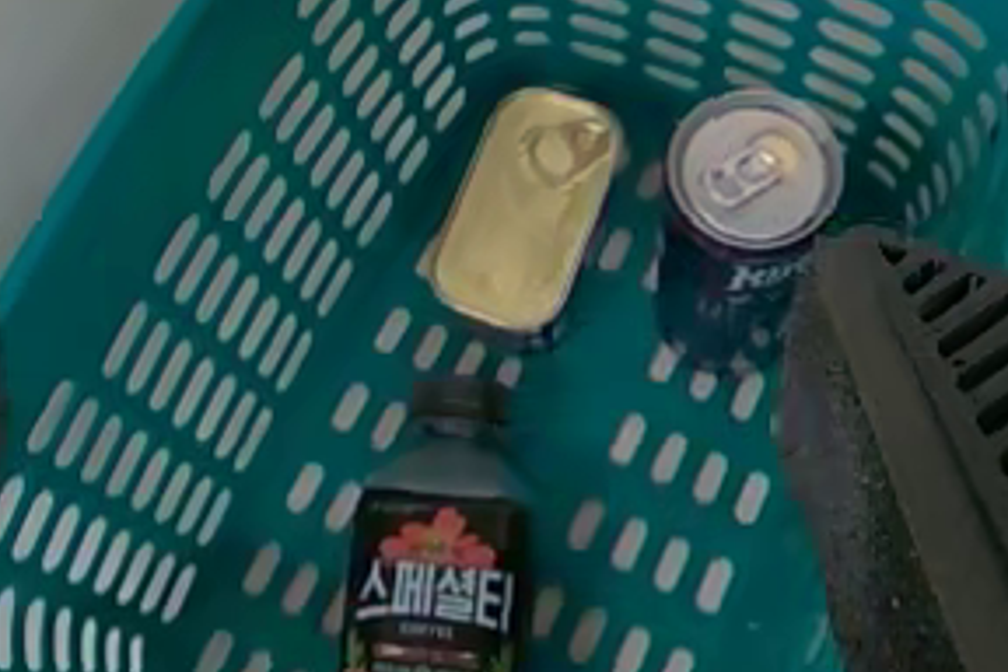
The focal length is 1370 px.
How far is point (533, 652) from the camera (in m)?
0.523
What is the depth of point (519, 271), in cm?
53.7
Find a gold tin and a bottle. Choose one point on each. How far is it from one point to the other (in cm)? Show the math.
Gold tin: pixel (526, 215), depth ≈ 54.7 cm
Bottle: pixel (439, 530), depth ≈ 47.8 cm
Gap in the image plane ≈ 11.1 cm
Depth gap = 54.7 − 47.8 = 6.9 cm
Distance = √(gap in the image plane² + depth gap²) = √(11.1² + 6.9²) = 13.1 cm
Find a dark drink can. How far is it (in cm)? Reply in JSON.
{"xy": [750, 148], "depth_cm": 43.7}
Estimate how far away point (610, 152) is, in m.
0.555
